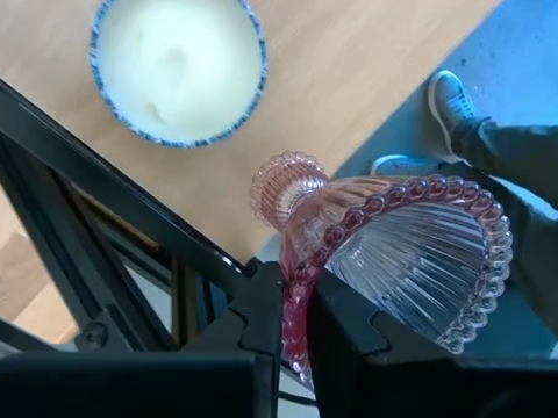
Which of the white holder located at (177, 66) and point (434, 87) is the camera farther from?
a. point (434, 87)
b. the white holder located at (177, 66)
a.
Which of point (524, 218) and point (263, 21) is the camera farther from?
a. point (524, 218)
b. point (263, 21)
a.
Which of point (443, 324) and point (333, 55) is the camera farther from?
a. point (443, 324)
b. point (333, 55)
b.
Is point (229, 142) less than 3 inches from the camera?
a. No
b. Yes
a.
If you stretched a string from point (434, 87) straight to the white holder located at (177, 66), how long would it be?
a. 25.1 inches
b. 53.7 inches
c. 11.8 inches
b.
